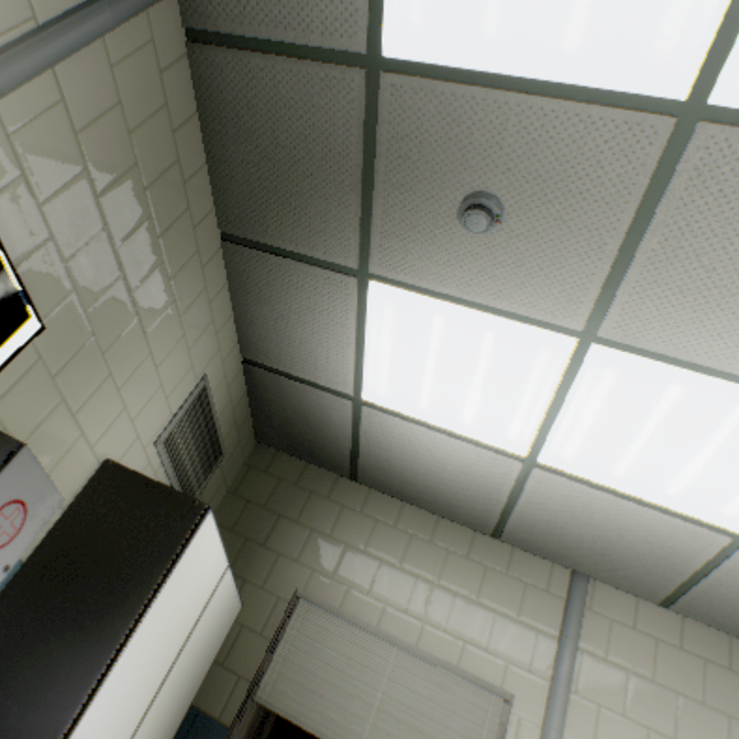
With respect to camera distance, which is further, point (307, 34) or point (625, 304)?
point (625, 304)

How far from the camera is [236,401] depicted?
3.93 m

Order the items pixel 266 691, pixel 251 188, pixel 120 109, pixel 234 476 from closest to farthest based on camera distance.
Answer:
pixel 120 109
pixel 251 188
pixel 266 691
pixel 234 476

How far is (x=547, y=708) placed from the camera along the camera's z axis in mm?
3566

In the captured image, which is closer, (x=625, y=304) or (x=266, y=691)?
(x=625, y=304)

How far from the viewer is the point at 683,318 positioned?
242 cm

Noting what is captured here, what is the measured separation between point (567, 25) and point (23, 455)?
2158 millimetres

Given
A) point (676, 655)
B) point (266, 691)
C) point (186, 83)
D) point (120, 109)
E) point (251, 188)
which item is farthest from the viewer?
point (676, 655)

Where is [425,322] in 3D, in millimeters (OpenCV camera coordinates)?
(248, -235, 2929)

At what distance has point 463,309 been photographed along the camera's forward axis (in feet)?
9.12

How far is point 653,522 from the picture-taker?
11.2ft

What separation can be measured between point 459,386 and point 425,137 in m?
1.37

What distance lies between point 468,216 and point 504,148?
27 cm

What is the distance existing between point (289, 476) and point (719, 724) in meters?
2.80

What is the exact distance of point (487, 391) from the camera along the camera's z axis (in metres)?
3.13

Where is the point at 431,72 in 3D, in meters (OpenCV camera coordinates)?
(0.20, -1.02, 2.04)

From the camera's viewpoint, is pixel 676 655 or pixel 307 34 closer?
pixel 307 34

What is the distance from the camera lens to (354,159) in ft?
7.84

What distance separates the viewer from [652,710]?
366 cm

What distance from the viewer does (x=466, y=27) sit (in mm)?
1889

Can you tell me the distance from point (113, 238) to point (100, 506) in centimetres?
114

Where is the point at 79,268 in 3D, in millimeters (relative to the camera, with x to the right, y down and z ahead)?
(-1090, -381, 2092)

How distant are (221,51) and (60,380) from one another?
1.44m
